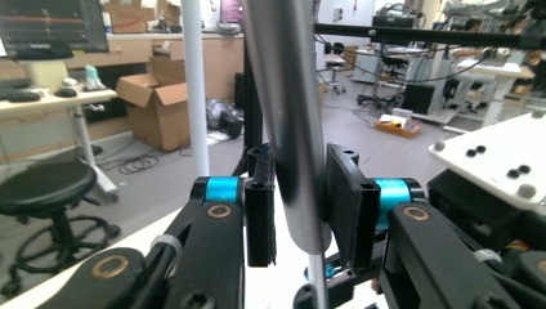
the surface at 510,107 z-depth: 3.24 metres
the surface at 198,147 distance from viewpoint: 0.33 metres
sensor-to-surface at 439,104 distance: 3.45 metres
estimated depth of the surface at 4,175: 1.76 metres
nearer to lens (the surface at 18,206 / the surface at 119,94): The surface at 18,206
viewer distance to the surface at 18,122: 1.56 metres
